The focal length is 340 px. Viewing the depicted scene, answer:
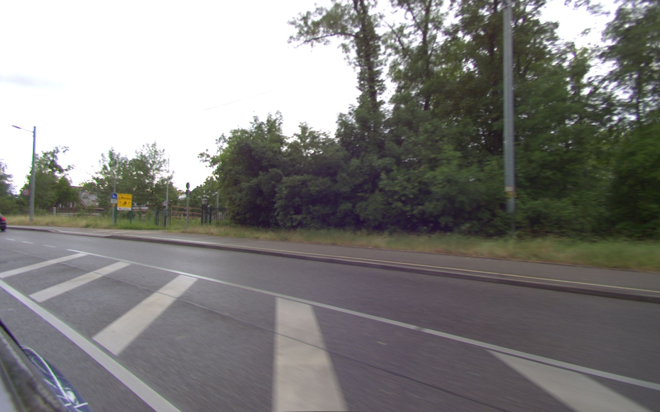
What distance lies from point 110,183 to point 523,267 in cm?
3774

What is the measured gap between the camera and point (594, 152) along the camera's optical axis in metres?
14.7

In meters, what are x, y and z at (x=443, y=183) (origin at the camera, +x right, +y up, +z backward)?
(4.31, 0.74, -12.45)

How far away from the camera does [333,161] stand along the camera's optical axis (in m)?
15.2

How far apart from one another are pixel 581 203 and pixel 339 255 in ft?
32.0

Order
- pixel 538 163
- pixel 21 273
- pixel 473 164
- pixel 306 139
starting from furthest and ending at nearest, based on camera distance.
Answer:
pixel 306 139, pixel 473 164, pixel 538 163, pixel 21 273

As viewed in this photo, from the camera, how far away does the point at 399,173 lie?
1397 centimetres

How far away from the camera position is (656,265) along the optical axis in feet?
24.3

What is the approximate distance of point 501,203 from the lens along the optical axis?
42.3 feet

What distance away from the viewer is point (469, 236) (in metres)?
10.8

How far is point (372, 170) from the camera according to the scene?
1512 cm

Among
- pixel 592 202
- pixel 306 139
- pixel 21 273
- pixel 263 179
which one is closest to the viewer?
pixel 21 273

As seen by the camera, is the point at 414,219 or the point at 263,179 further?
the point at 263,179

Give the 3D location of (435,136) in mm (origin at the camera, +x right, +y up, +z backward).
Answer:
(4587, 2760, -14266)

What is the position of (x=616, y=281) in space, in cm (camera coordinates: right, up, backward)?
(533, -135, -626)

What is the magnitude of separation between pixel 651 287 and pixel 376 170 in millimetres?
10207

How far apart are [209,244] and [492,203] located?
426 inches

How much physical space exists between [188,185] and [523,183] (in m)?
17.0

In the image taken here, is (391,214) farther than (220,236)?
No

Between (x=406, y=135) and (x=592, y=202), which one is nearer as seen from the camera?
(x=592, y=202)

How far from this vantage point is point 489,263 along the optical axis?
859cm

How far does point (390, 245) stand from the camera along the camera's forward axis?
11.9m

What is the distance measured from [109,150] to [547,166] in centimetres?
4004
